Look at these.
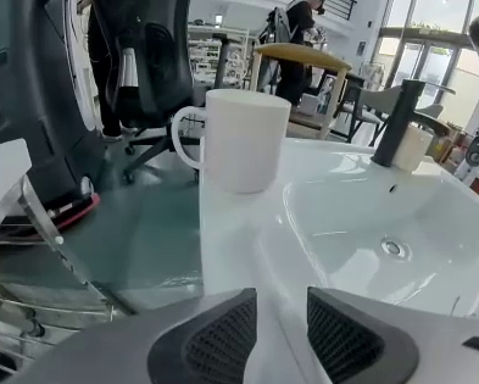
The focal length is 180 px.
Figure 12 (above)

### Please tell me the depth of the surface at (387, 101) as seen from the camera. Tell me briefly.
Around 3.4 ft.

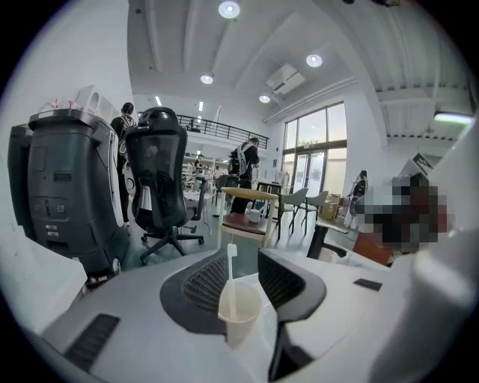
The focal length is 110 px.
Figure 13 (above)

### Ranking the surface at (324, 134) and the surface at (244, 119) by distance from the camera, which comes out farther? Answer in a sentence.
That would be the surface at (244, 119).

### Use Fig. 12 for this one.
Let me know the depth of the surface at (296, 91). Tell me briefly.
5.8 ft.

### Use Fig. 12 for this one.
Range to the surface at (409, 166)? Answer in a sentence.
The camera is 0.9 ft from the surface at (409, 166).

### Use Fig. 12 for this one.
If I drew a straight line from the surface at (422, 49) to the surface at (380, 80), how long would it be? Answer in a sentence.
I get 4.4 ft.

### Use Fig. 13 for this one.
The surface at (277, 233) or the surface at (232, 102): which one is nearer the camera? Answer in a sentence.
The surface at (277, 233) is nearer the lens.

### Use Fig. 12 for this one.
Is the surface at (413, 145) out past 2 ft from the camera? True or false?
False

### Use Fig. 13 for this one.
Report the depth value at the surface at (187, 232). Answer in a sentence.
I'd say 4.3 ft.

